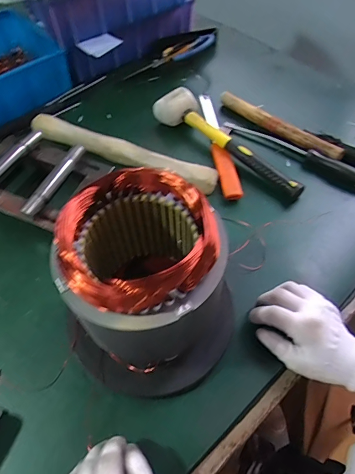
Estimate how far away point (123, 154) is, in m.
0.56
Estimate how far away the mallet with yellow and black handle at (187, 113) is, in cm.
57.2
